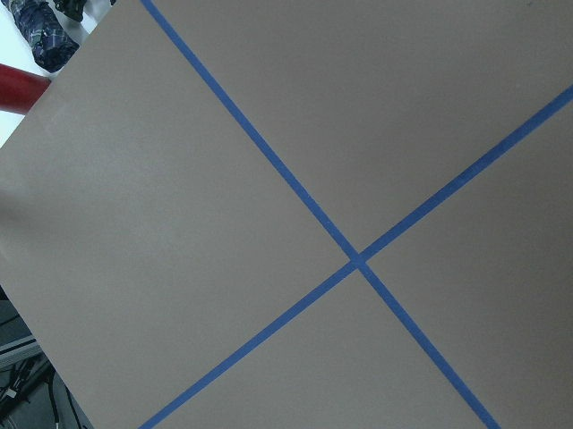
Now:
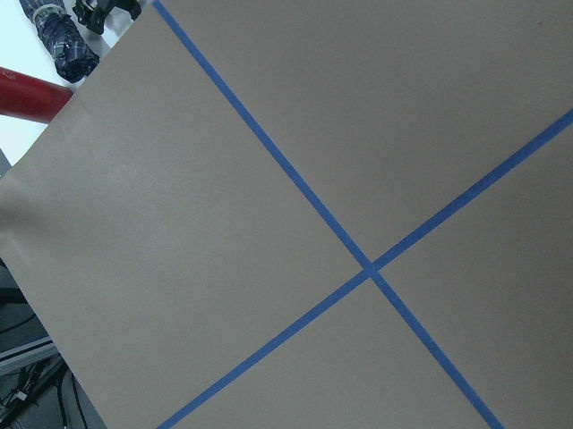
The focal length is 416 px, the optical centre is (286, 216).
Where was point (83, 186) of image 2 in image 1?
[63, 178]
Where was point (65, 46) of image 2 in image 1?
[43, 34]
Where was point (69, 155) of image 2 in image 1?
[47, 146]
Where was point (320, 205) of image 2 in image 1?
[306, 194]
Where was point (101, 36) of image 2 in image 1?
[80, 23]
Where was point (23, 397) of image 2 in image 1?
[13, 394]
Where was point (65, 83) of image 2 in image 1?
[44, 73]
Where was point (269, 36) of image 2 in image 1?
[251, 20]
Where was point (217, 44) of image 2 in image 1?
[197, 29]
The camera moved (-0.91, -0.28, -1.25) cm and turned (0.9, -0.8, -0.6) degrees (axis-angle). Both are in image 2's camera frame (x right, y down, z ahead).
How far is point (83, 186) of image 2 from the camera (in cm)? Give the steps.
In image 1: (63, 178)
Lens distortion: small
With the camera's turn undone = (63, 178) rotated by (-0.9, 0.8, 0.6) degrees = (71, 183)
Shift in x = 71 - 83 = -12 px
Pixels from centre = 71 - 286 = -215 px
Depth = (focal length × move right - pixels from centre × move ahead) / shift = (416 × (-0.91) - (-215) × (-1.25)) / (-12) = (-378.56 - 268.75) / (-12) = -647.31 / (-12) = 53.9 cm
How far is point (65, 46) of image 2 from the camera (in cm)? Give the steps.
In image 1: (43, 34)
Lens distortion: small
With the camera's turn undone = (43, 34) rotated by (-0.9, 0.8, 0.6) degrees = (54, 41)
Shift in x = 54 - 65 = -11 px
Pixels from centre = 54 - 286 = -232 px
Depth = (focal length × move right - pixels from centre × move ahead) / shift = (416 × (-0.91) - (-232) × (-1.25)) / (-11) = (-378.56 - 290) / (-11) = -668.56 / (-11) = 60.8 cm
